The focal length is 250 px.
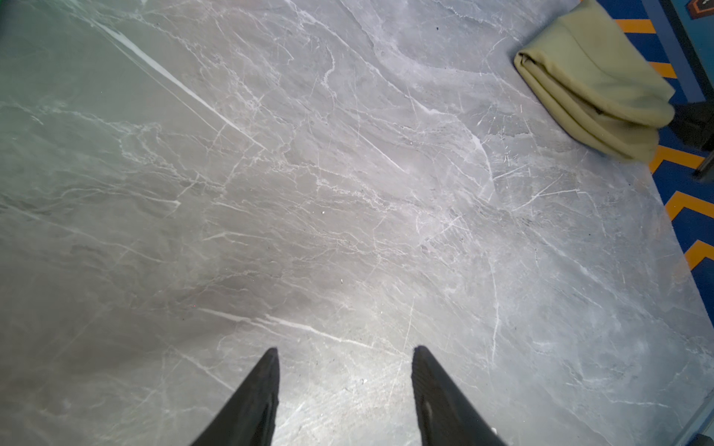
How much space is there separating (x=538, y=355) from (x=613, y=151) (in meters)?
0.292

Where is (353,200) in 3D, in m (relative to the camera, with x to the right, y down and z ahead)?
(0.004, -0.015, 0.212)

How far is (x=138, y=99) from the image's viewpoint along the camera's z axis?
0.172 m

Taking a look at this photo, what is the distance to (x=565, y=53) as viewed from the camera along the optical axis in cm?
34.7

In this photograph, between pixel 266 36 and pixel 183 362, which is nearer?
pixel 183 362

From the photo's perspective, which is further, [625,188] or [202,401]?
[625,188]

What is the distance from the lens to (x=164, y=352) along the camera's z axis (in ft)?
0.488

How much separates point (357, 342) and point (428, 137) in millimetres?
194

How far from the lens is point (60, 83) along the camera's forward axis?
15.8cm

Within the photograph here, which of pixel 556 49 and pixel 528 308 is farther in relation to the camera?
pixel 556 49

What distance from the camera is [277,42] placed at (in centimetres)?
21.9

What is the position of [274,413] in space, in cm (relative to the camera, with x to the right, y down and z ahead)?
(-2.7, 6.5, 9.0)

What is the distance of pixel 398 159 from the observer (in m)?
0.238

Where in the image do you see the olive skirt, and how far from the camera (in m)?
[591,84], 0.340 m

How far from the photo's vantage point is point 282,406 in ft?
0.537

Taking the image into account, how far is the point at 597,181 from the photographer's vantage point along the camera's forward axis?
352 mm

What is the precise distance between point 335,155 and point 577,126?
1.159 feet

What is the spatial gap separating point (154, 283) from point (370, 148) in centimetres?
18.6
